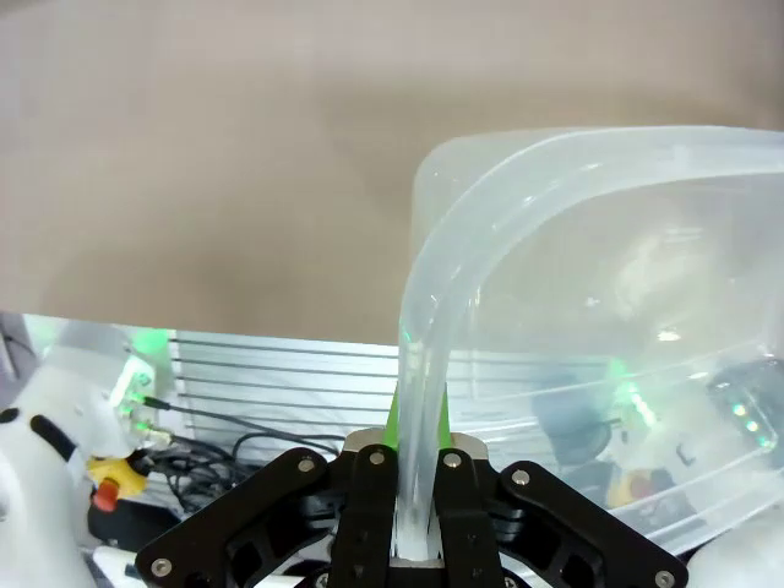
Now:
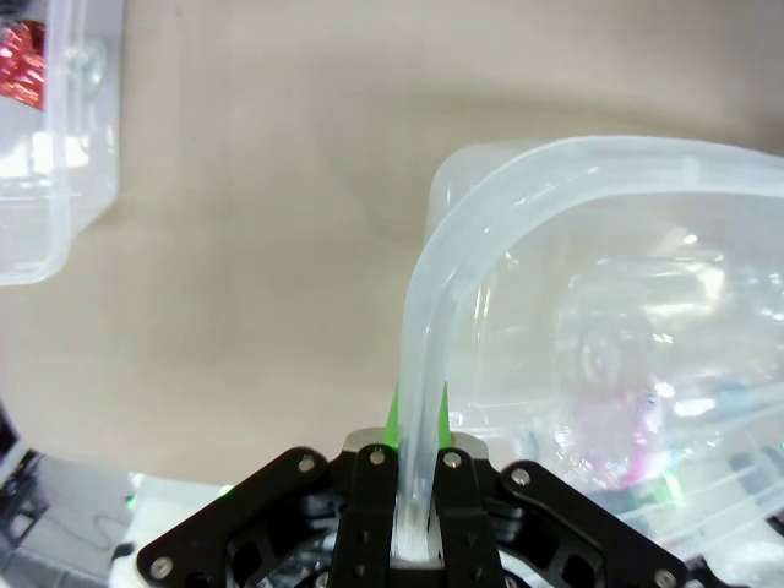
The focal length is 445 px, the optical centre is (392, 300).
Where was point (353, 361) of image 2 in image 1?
[258, 128]
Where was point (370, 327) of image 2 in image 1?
[280, 83]
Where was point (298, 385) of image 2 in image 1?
[194, 162]
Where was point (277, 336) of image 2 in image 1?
[178, 97]
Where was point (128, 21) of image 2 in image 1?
out of view
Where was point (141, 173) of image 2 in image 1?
out of view
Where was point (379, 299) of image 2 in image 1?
[293, 49]
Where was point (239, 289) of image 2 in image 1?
[147, 44]
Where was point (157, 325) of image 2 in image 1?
[60, 98]
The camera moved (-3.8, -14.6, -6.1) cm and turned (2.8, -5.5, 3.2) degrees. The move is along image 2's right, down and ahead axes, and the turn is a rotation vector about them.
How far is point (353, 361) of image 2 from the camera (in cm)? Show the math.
Match in image 1: (258, 128)
Lens distortion: too large to triangulate
Depth by eye ≈ 34.7 cm
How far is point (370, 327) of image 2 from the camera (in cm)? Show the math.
Match in image 1: (280, 83)
Lens distortion: too large to triangulate
Depth by eye ≈ 33.4 cm
